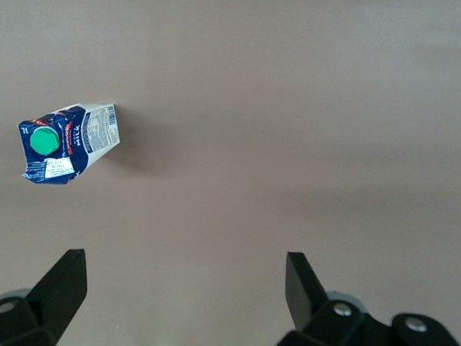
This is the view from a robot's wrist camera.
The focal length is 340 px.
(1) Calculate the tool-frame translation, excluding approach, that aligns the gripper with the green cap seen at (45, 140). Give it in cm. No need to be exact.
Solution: 19 centimetres to the left, 3 centimetres up.
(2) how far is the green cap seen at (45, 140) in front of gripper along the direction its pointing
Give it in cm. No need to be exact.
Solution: Around 25 centimetres.
